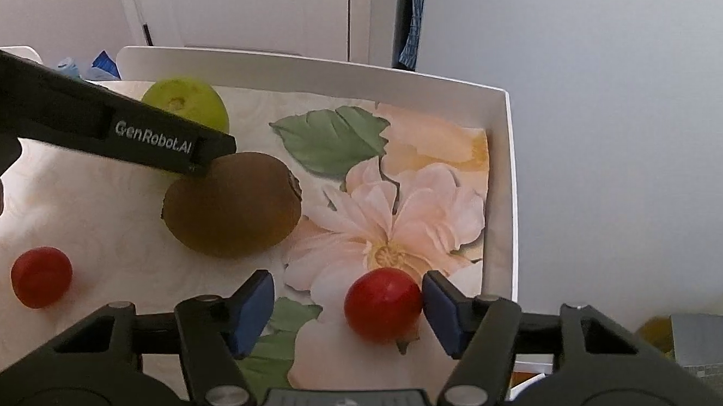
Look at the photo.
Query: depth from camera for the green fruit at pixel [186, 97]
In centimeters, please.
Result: 19.8 cm
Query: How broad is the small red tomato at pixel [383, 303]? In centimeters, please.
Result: 3.0 cm
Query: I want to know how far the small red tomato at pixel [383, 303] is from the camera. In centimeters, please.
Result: 14.6 cm
